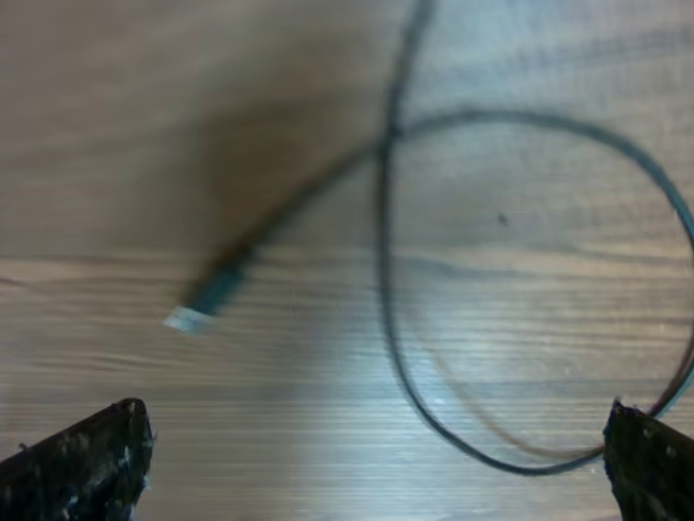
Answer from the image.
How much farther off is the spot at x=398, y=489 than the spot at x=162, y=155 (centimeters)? 5.9 cm
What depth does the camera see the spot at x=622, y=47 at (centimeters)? 17.2 cm
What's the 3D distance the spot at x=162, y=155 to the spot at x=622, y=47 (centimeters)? 18.8 cm
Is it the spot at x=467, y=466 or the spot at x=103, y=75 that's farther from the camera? the spot at x=467, y=466
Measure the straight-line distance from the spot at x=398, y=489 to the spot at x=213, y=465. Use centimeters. 10.3 cm
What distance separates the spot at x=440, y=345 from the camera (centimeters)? 22.5 cm
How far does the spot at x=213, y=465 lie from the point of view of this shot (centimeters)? 26.2 cm
